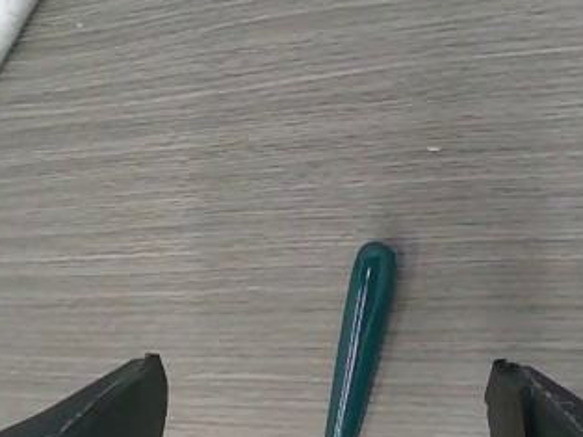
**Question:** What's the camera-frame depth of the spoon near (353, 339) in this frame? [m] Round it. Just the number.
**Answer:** 0.27

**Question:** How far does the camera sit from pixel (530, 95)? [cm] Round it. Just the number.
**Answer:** 26

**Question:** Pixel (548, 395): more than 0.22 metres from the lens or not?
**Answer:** Nope.

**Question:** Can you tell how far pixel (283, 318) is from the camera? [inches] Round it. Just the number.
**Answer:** 12

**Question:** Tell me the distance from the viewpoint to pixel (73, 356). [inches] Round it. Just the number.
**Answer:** 13

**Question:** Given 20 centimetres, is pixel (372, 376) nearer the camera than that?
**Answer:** Nope.

